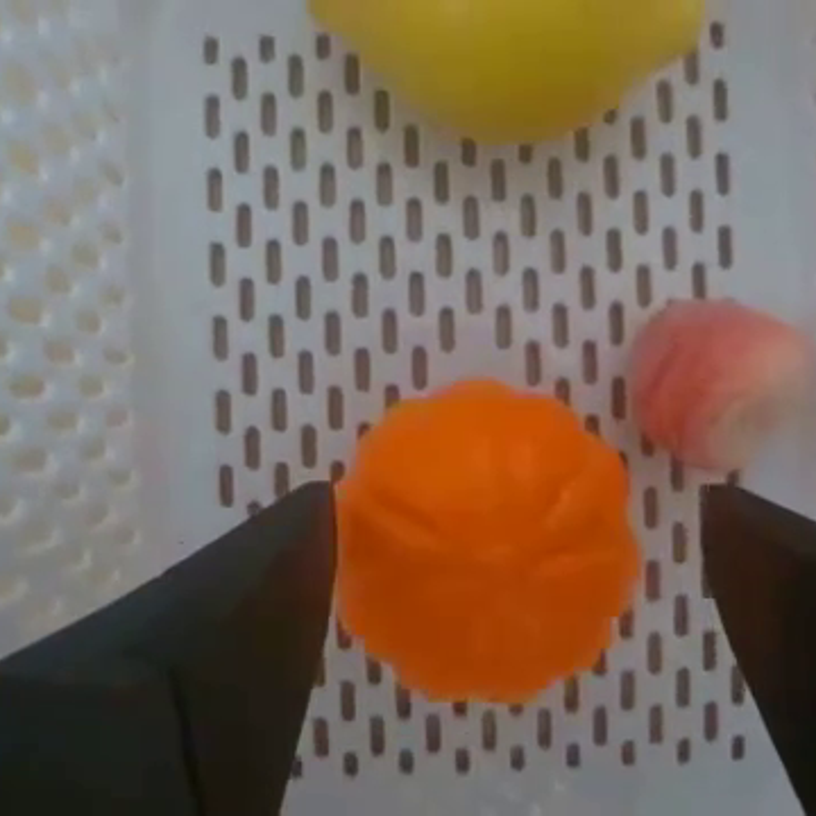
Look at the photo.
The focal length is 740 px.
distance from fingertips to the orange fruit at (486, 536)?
Estimated at 0.3 centimetres.

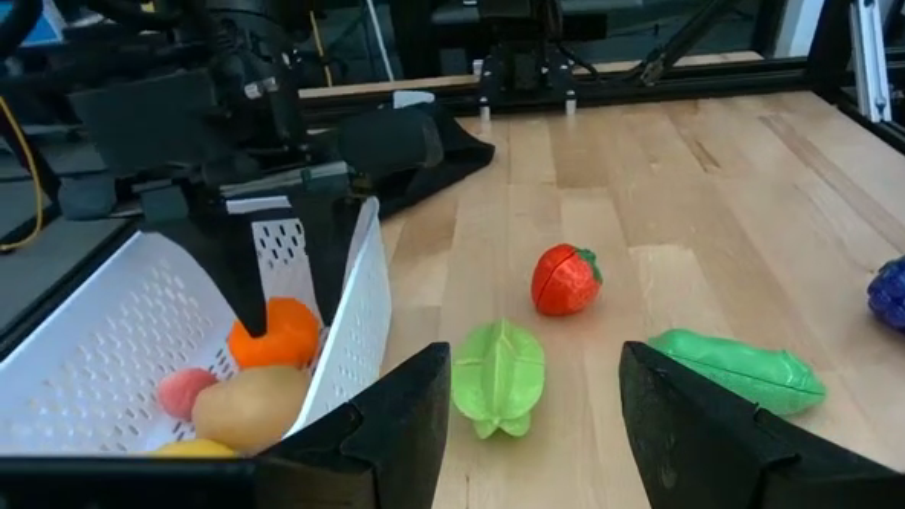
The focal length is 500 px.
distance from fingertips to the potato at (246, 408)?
Estimated at 19.2 centimetres.

